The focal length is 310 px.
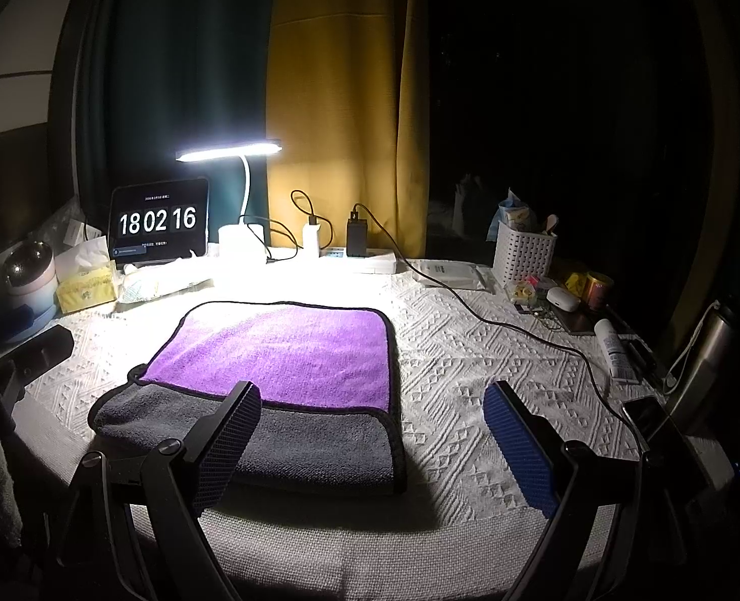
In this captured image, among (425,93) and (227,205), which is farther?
(227,205)

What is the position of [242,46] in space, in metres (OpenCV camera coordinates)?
(-0.254, -0.504, 0.423)

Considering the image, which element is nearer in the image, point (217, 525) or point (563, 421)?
point (217, 525)

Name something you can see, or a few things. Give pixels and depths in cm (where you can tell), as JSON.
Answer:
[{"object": "cable", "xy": [502, 324]}, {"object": "white basket", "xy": [524, 259], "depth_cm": 52.0}]

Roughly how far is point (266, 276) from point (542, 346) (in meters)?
0.470

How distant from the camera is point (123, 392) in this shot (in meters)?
0.235

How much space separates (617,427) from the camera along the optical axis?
24.6 cm

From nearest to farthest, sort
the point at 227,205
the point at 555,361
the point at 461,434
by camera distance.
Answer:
the point at 461,434
the point at 555,361
the point at 227,205

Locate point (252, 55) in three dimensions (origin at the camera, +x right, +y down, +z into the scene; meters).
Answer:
(-0.233, -0.485, 0.440)

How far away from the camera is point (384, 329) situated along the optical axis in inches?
16.31

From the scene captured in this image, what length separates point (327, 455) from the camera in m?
0.223

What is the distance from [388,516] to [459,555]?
6.4 centimetres

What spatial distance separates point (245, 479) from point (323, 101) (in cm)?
57.0

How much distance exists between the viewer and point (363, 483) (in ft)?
0.656

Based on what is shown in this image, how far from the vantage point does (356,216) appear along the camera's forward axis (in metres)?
0.557

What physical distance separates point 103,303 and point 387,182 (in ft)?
1.887

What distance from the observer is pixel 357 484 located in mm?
199

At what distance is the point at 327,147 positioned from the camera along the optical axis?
0.528 metres
